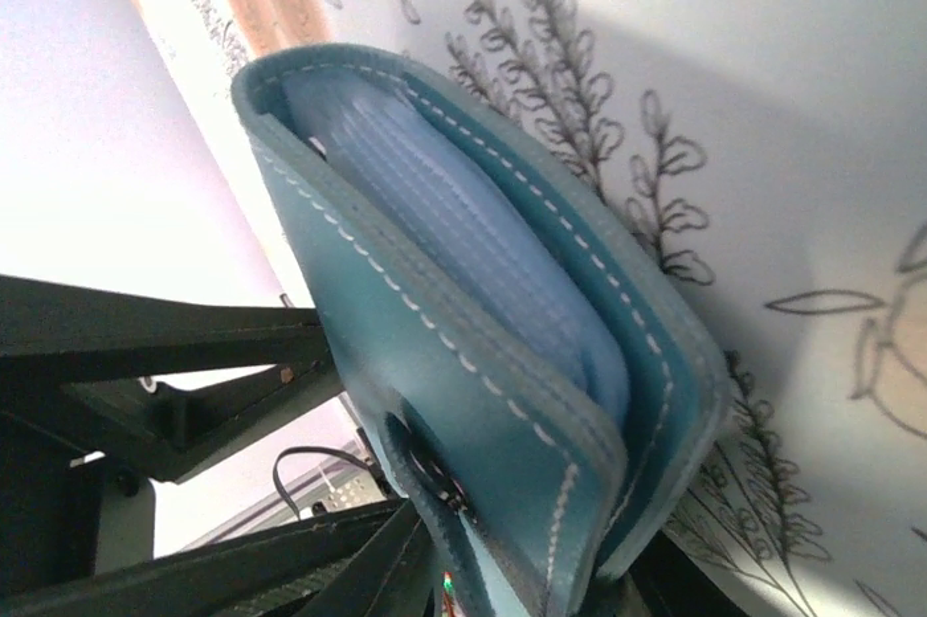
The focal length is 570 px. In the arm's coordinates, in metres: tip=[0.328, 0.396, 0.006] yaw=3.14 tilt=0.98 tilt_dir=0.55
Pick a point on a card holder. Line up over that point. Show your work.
Card holder: pixel (544, 489)
Going straight down, the gripper lands at: (529, 525)
Gap right in the picture ≈ 0.010 m
Gap up in the picture ≈ 0.041 m
Picture right, in the arm's axes = (cos(yaw), sin(yaw)) = (cos(3.14), sin(3.14)) = (-1.000, 0.002)
Picture up, in the arm's axes = (-sin(yaw), cos(yaw)) = (-0.002, -1.000)
Move = gap right × picture right + gap up × picture up = 0.010 × (-1.000, 0.002) + 0.041 × (-0.002, -1.000) = (-0.010, -0.041) m
New position = tip + move = (0.328, 0.396) + (-0.010, -0.041) = (0.318, 0.355) m
Length of the move = √((-0.010)² + (-0.041)²) = 0.042 m
Lined up before moving (within 0.02 m)? 0.042 ≥ 0.02, so no
